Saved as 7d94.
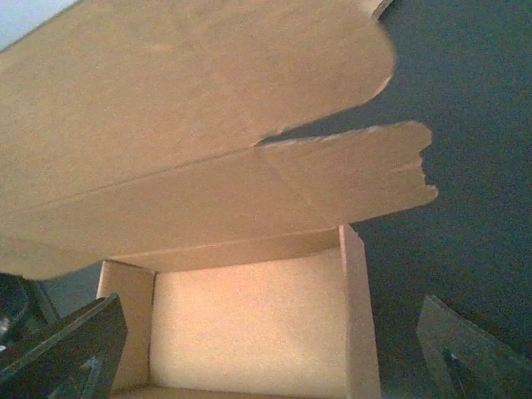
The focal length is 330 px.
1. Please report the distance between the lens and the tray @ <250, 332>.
22.7 centimeters.
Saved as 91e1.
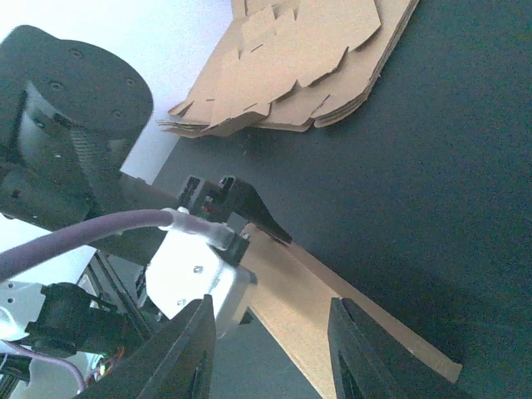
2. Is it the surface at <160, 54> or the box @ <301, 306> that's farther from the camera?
The surface at <160, 54>.
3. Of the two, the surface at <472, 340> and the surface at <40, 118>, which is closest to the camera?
The surface at <40, 118>.
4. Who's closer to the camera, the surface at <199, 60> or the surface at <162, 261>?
The surface at <162, 261>.
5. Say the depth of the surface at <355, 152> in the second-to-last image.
10.3 centimeters.
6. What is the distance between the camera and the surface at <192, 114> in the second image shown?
74.0 centimeters.
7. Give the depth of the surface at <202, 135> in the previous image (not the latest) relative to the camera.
9.6 centimeters.
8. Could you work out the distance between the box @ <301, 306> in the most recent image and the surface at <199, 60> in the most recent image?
76.4 centimeters.
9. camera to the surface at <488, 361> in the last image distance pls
22.1 centimeters.
